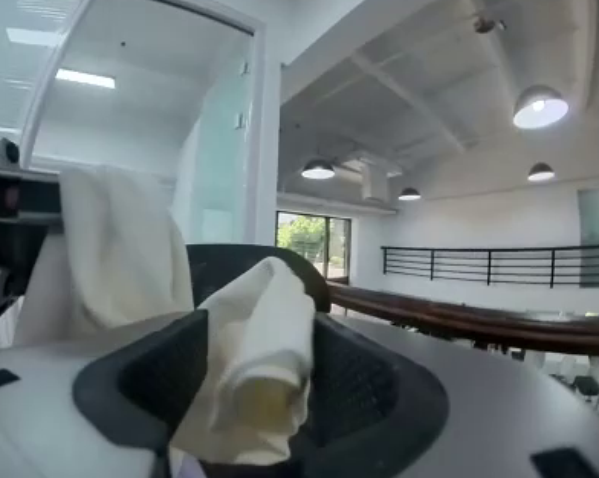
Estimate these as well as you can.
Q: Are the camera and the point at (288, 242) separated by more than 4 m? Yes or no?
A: Yes.
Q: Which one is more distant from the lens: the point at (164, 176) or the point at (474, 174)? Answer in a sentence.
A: That would be the point at (474, 174).
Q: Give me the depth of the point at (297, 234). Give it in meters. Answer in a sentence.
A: The depth is 5.60 m.
